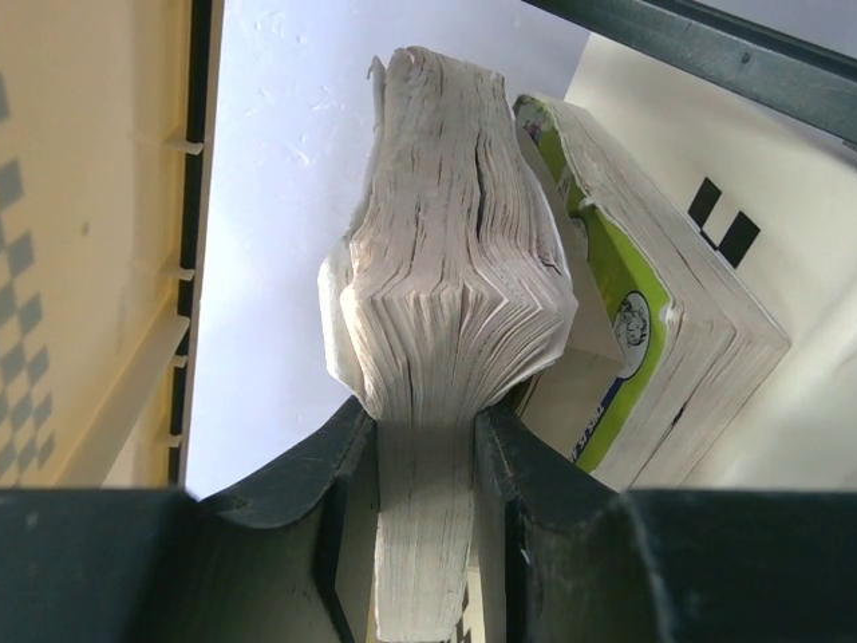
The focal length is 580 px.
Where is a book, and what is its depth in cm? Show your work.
Pixel: (447, 302)
Opposite edges: (323, 324), (530, 376)
Size in pixels = √((530 − 323)² + (376 − 324)²) = 213 px
Physical size ≈ 4.6 cm
Depth = focal length × physical size ÷ size in pixels = 580 × 4.6 ÷ 213 = 12.5 cm
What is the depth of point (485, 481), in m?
0.104
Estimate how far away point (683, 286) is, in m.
0.136
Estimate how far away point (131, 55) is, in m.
0.231
